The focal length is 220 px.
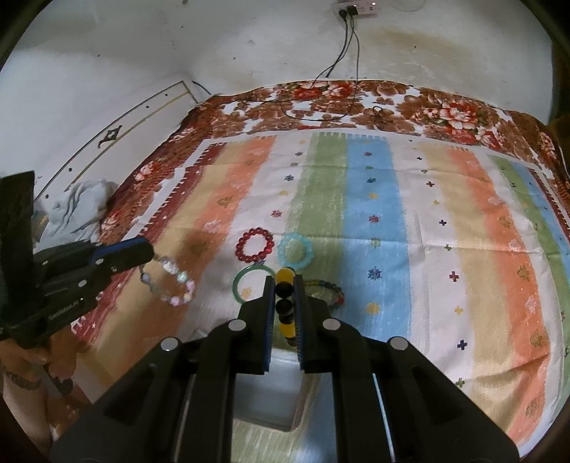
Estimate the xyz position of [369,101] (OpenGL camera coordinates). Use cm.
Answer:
(33.9, 51.8, -72.2)

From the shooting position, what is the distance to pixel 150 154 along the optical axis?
31.17 inches

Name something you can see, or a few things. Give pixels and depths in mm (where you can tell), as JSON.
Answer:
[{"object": "pearly bracelet", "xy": [171, 281]}, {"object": "pale box", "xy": [271, 388], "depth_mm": 228}]

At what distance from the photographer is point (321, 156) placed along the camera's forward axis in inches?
21.58

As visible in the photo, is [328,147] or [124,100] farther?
[124,100]

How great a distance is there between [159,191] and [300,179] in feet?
1.43

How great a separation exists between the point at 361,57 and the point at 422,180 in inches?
28.05

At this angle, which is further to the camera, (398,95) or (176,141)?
(176,141)

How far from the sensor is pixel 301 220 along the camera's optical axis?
41.7 cm

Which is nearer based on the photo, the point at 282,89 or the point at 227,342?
the point at 227,342

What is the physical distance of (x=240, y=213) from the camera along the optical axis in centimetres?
45.7

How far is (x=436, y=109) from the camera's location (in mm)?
603

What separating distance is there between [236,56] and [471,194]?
116.9 centimetres

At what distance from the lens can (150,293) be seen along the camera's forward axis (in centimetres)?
35.0

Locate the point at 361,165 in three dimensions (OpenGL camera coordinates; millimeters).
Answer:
(187, 158, -495)

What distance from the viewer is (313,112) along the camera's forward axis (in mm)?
742

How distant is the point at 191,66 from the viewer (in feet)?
3.03

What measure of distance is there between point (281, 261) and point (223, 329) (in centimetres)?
29.0
